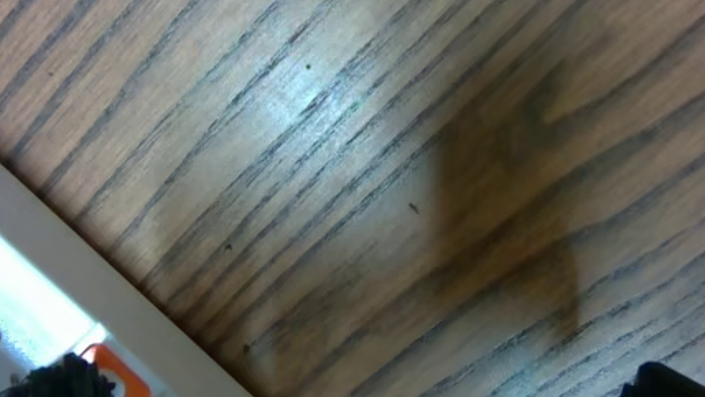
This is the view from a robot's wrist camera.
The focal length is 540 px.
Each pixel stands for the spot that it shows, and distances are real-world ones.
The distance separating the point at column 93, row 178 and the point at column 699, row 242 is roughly 127 mm.
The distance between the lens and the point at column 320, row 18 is 106 mm.
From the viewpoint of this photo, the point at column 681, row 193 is 103 mm away.
